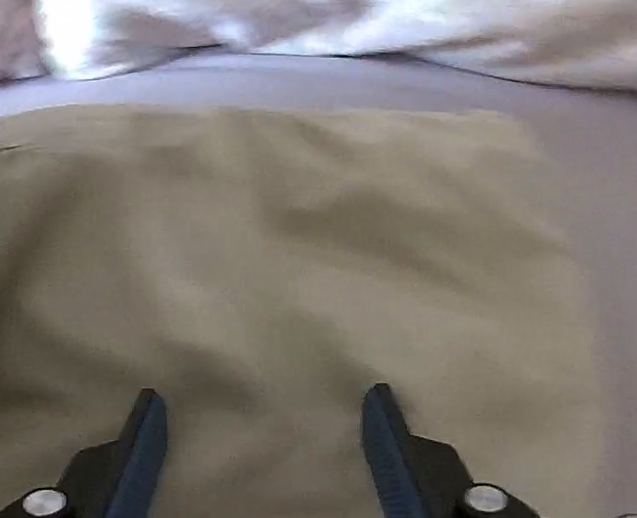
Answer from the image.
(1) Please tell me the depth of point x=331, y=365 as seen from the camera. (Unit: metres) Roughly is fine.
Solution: Point x=331, y=365 sits about 0.12 m away.
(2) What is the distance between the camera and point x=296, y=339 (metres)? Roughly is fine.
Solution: Around 0.12 m.
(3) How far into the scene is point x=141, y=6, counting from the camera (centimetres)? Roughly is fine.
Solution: About 24 cm from the camera.
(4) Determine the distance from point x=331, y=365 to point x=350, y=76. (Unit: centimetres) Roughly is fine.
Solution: I get 22 cm.
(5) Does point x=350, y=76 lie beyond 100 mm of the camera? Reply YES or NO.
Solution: YES
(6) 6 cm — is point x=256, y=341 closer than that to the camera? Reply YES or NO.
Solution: NO
